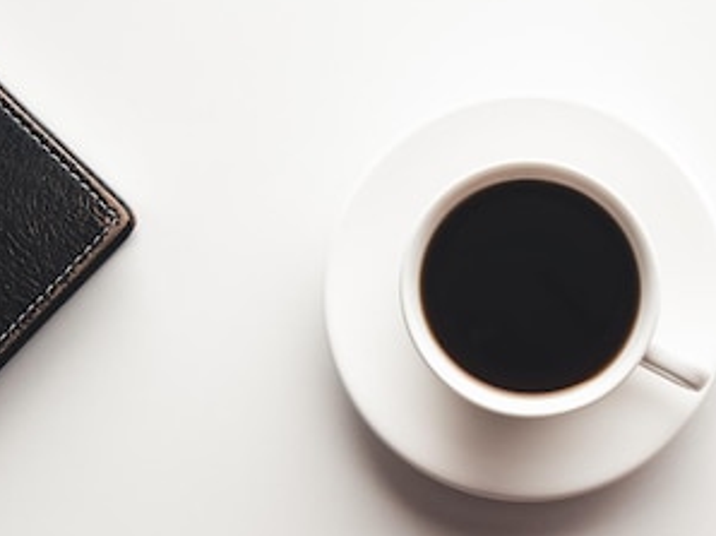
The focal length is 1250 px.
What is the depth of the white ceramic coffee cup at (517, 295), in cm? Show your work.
Edge pixels: (409, 246), (709, 382)
Actual size ≈ 16.2 cm
Size in the image = √((709 - 409)² + (382 - 246)²) = 329 px
Depth = focal length × actual size / size in the image = 1250 × 16.2 / 329 = 61.6 cm
